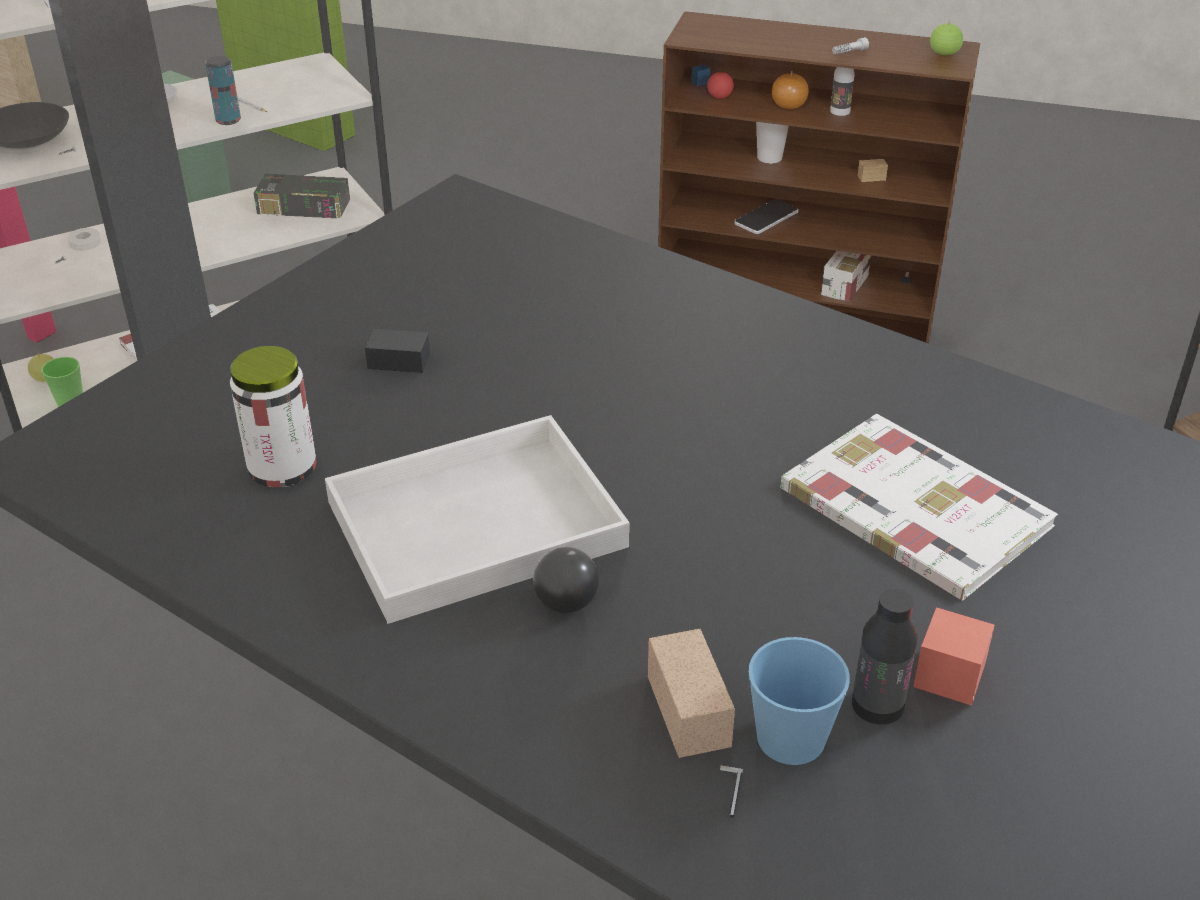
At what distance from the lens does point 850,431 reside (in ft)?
5.446

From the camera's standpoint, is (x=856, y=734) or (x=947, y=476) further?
(x=947, y=476)

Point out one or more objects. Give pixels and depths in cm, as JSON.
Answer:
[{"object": "ball", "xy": [566, 579], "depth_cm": 140.9}, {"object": "tray", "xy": [472, 515], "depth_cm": 156.6}]

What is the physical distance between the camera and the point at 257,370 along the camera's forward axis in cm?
153.2

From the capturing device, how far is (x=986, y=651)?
1.348 meters

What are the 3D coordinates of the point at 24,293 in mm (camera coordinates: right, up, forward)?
(-1221, 332, 3023)

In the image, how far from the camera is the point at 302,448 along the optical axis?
5.209ft

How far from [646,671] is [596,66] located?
3598 mm

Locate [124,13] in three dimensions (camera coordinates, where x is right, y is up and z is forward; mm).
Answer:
(-852, 782, 2553)

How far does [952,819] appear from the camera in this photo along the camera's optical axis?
1252 millimetres

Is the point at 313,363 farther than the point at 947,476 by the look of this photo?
Yes

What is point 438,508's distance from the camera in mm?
1575

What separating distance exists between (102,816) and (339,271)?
1.027 metres

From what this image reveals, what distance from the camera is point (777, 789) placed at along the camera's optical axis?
1.278 meters

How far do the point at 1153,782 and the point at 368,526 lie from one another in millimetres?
826

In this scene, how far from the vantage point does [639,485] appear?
5.284ft

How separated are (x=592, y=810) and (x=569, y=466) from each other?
474 millimetres

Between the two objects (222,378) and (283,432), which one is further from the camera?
(222,378)
